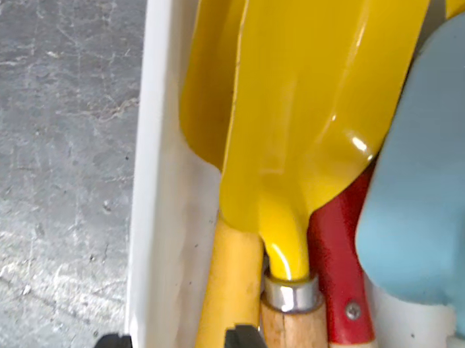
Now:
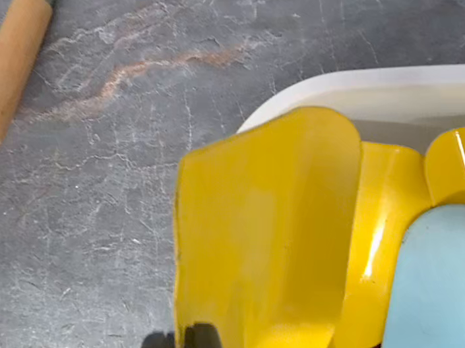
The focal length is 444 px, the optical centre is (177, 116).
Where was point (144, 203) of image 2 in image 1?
[62, 5]
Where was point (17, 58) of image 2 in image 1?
out of view
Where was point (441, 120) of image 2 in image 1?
out of view
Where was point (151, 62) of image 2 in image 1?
out of view
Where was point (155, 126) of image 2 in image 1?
out of view
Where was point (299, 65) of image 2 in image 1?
out of view
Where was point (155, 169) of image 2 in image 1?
out of view
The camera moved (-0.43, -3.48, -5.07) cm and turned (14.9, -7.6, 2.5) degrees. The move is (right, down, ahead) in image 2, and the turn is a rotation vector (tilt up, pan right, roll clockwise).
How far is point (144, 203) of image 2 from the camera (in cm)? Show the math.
In image 1: (62, 5)
Lens distortion: small, but non-square pixels can throw off triangulation
Depth by eye ≈ 23.4 cm
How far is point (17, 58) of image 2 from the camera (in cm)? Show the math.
In image 1: out of view, so can't triangulate
Depth by eye ≈ 23.8 cm
